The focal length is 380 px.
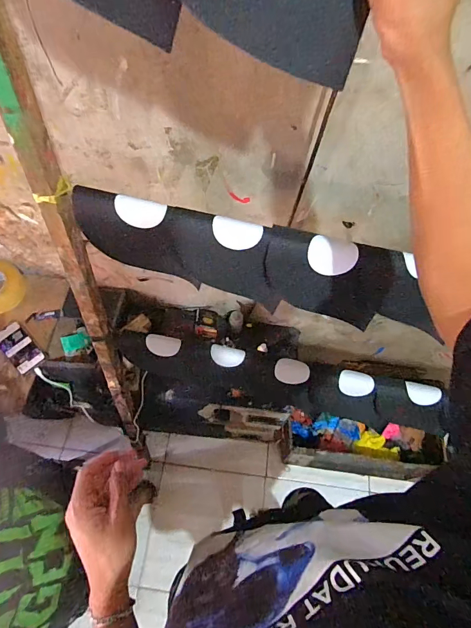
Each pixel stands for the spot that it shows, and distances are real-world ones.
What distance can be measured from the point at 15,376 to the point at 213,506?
2.832 feet

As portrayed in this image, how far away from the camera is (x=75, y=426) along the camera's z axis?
1.457 meters

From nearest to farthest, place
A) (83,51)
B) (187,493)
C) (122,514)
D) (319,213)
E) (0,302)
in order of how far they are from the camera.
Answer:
(122,514) < (83,51) < (319,213) < (0,302) < (187,493)

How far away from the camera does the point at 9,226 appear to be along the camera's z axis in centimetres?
93.1

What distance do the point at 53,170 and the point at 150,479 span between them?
3.929 feet

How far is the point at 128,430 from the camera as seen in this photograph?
1.142 meters

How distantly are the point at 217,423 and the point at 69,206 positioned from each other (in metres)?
0.863

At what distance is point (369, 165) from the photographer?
630 millimetres

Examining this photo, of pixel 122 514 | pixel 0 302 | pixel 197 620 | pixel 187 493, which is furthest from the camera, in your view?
pixel 187 493

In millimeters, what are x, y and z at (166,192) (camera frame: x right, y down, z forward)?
(-138, -244, 753)

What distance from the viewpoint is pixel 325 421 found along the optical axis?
1.444 m

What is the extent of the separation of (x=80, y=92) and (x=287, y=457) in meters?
1.323

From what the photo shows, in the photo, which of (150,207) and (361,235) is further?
(361,235)

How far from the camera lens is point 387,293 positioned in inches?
23.40

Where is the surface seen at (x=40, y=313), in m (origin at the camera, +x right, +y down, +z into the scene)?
(-0.530, -0.001, 1.027)

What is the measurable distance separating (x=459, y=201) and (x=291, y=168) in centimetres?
39.9

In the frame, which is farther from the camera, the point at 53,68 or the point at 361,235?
the point at 361,235

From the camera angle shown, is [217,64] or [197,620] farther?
[217,64]

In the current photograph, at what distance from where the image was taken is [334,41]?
31.3 centimetres

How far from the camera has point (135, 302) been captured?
110.2cm

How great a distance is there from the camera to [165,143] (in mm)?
655

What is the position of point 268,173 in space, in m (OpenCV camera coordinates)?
(0.060, -0.256, 0.686)

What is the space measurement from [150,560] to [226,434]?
0.498m
